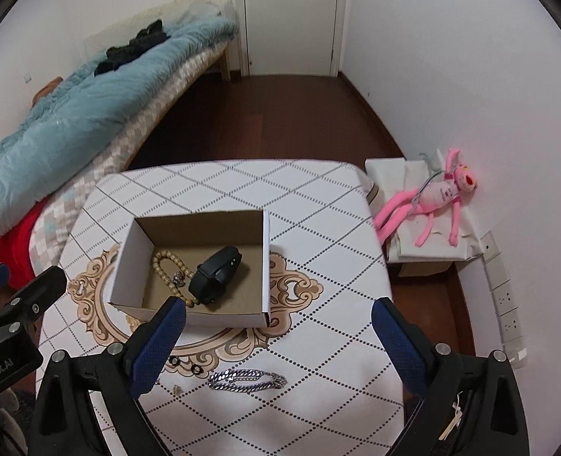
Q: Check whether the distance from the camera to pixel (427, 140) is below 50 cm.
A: nope
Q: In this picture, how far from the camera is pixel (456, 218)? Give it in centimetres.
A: Approximately 59.2 cm.
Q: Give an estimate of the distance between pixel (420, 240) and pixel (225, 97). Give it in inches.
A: Best guess: 65.1 in.
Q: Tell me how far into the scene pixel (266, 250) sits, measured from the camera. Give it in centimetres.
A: Pixel (266, 250) sits about 23.5 cm away.
